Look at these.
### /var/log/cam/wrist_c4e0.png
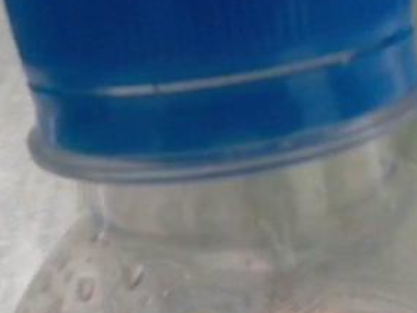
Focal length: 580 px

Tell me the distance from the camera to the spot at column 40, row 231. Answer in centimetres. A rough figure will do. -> 29 cm.
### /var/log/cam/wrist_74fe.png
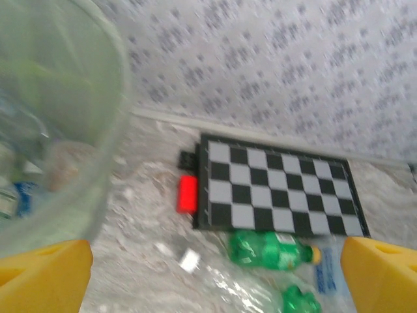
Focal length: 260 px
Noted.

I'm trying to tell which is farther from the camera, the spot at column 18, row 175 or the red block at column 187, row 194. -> The red block at column 187, row 194.
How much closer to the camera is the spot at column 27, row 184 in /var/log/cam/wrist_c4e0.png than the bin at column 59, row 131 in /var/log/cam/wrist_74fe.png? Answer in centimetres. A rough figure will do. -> 10 cm.
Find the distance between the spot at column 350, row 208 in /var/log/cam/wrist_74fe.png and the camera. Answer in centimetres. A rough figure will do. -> 52 cm.
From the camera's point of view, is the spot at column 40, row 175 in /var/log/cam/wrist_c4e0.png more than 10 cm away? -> Yes.
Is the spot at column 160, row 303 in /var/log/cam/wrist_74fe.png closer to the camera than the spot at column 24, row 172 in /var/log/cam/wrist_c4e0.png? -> No.
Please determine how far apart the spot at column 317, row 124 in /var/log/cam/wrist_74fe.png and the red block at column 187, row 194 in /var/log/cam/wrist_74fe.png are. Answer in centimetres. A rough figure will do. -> 37 cm.
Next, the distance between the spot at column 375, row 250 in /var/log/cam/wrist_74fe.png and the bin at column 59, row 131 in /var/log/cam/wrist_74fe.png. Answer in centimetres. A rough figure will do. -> 42 cm.
